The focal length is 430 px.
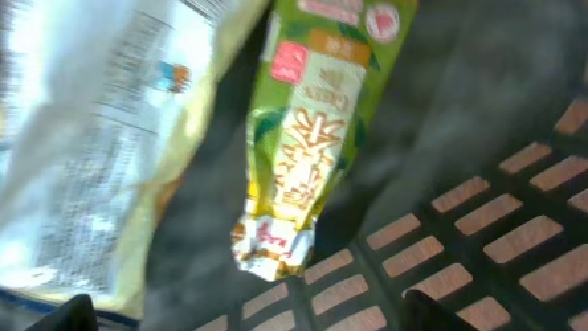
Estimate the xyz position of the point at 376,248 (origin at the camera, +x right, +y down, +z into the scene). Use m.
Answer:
(0.039, 0.040, 0.213)

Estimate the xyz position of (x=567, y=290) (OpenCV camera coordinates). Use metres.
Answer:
(0.088, 0.041, 0.147)

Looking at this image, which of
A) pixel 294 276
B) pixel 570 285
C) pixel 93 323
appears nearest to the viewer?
pixel 93 323

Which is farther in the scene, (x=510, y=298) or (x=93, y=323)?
(x=510, y=298)

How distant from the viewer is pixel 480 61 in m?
0.222

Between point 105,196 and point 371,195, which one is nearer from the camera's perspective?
point 105,196

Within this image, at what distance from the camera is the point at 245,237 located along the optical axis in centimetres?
20.0

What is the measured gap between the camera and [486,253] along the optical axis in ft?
0.581

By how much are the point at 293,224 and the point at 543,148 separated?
12.0cm

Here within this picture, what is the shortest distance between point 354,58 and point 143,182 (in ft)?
0.337

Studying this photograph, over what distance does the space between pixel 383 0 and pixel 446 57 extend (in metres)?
0.058

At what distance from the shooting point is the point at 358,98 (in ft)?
0.608

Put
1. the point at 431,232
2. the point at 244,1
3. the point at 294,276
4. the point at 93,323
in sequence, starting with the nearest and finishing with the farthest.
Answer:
the point at 93,323
the point at 244,1
the point at 431,232
the point at 294,276

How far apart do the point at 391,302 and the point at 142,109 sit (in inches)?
5.10

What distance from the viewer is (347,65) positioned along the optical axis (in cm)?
18.1

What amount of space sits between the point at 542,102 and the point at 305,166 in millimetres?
125

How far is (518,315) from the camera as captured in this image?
0.149 meters

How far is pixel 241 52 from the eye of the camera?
21.3 centimetres

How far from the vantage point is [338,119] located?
0.185 m

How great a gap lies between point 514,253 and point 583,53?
10.8 cm

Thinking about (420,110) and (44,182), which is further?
(420,110)

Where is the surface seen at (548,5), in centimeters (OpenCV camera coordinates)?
(12.0, -7.6, 21.4)

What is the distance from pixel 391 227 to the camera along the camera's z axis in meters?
0.219
